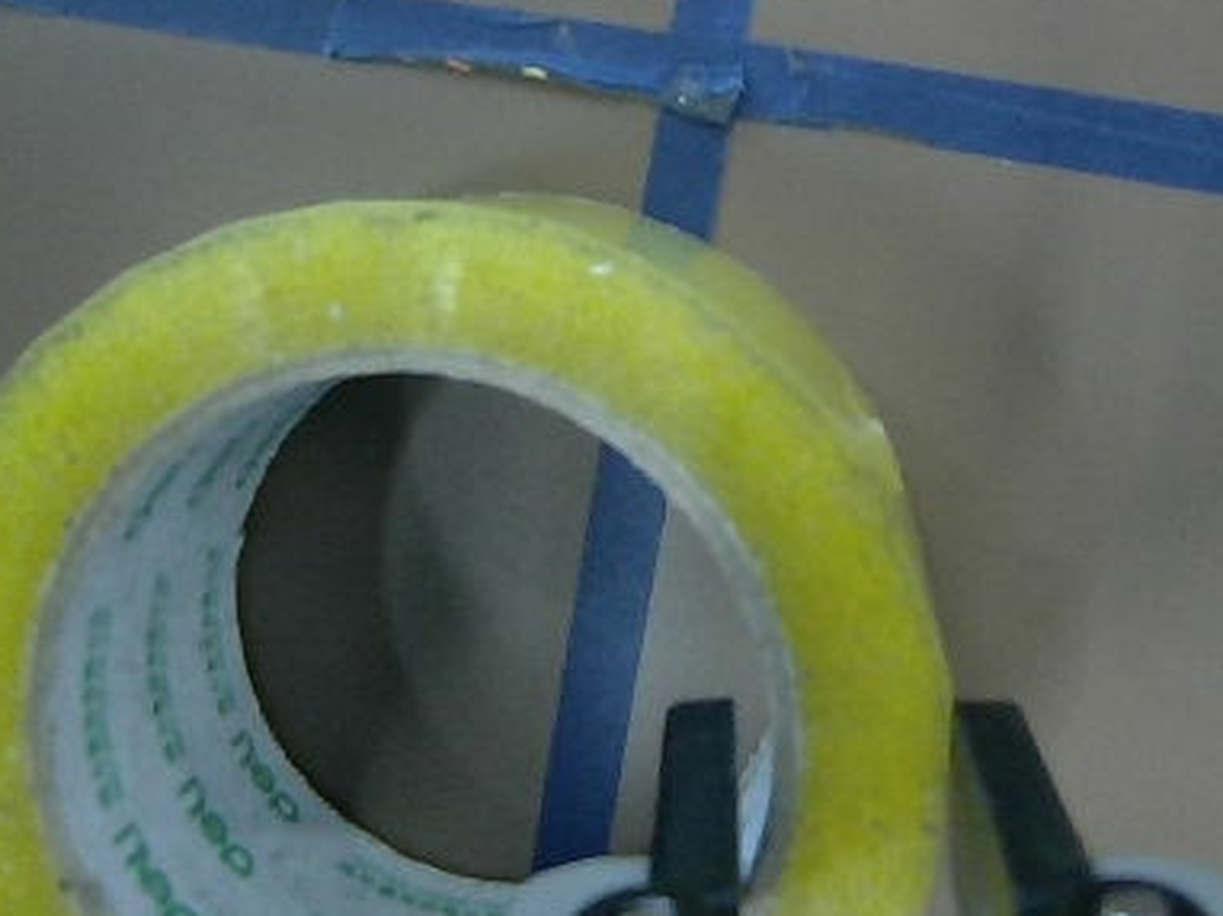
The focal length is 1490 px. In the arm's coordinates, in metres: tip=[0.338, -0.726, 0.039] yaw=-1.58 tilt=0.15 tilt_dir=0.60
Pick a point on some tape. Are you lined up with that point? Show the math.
Tape: at (123, 843)
Going straight down, the gripper lands at: (846, 795)
Gap right in the picture ≈ -0.082 m
Gap up in the picture ≈ -0.006 m
Picture right, in the arm's axes = (cos(yaw), sin(yaw)) = (cos(-1.58), sin(-1.58)) = (-0.009, -1.000)
Picture up, in the arm's axes = (-sin(yaw), cos(yaw)) = (1.000, -0.009)
Move = gap right × picture right + gap up × picture up = -0.082 × (-0.009, -1.000) + (-0.006) × (1.000, -0.009) = (-0.005, 0.082) m
New position = tip + move = (0.338, -0.726) + (-0.005, 0.082) = (0.333, -0.644) m
Distance to move = √((-0.005)² + 0.082²) = 0.082 m
Lined up (within 0.02 m)? 0.082 ≥ 0.02, so no
